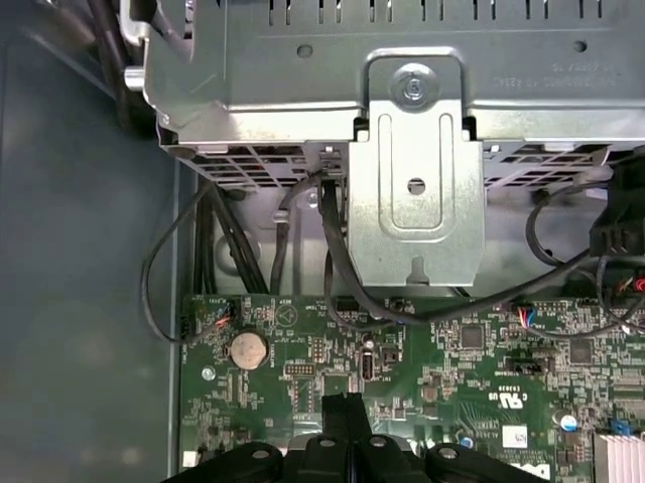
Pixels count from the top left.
* **the spot at pixel (137, 370) depth from viewpoint:** 7.3 inches
* **the spot at pixel (262, 90) depth from viewpoint:** 5.9 inches
* **the spot at pixel (240, 329) depth from viewpoint:** 8.9 inches
